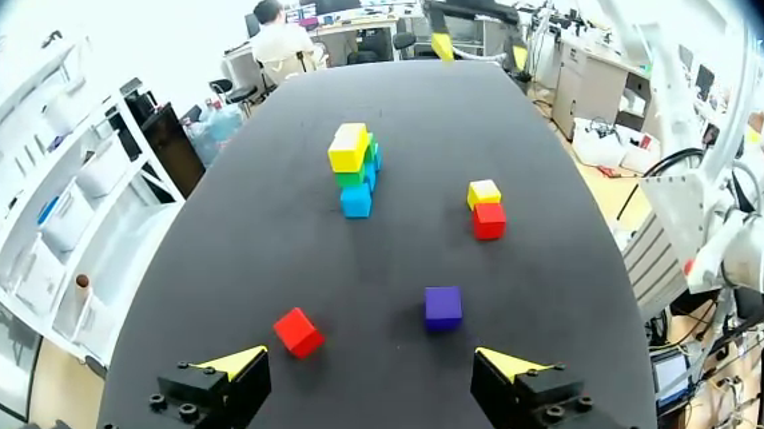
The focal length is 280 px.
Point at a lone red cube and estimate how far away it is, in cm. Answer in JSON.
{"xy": [299, 330], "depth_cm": 23.6}
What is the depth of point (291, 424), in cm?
20.9
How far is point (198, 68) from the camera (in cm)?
185.2
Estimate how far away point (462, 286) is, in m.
0.272
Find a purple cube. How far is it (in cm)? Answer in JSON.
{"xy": [444, 308], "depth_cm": 23.1}
